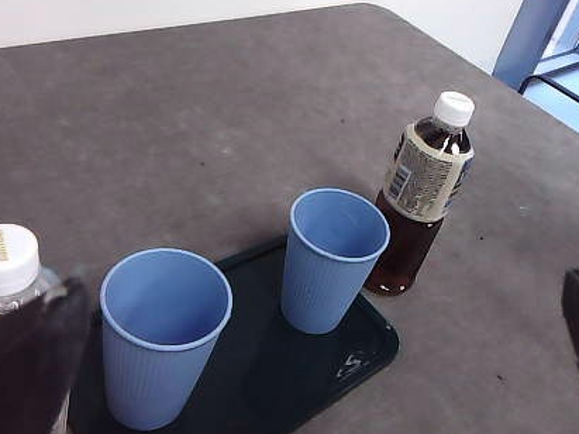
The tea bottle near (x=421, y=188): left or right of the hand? right
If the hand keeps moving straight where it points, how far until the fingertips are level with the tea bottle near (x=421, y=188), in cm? 39.8
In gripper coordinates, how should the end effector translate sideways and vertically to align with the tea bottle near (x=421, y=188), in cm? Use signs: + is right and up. 8.1, -16.3
